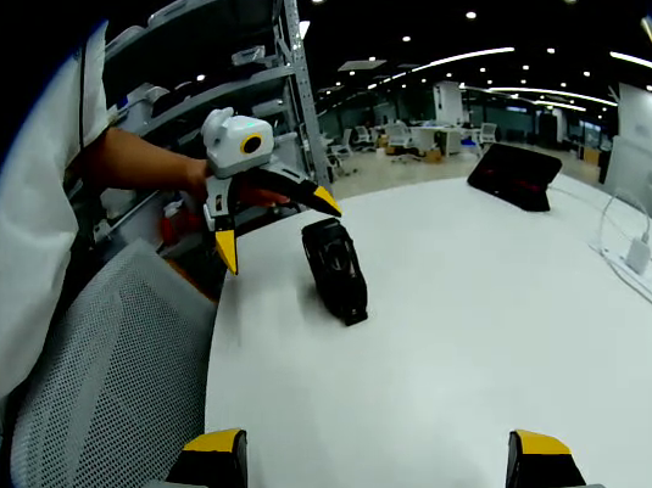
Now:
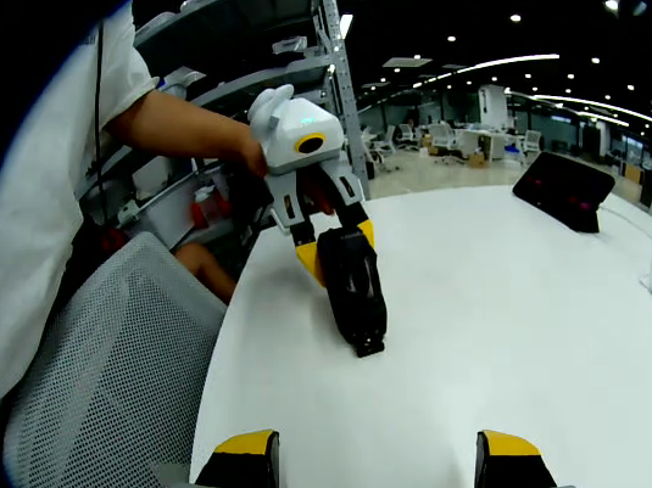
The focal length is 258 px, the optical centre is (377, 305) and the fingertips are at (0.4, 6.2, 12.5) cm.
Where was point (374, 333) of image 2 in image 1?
[358, 304]
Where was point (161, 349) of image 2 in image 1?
[159, 350]
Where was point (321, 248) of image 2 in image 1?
[306, 238]
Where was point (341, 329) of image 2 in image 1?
[328, 305]
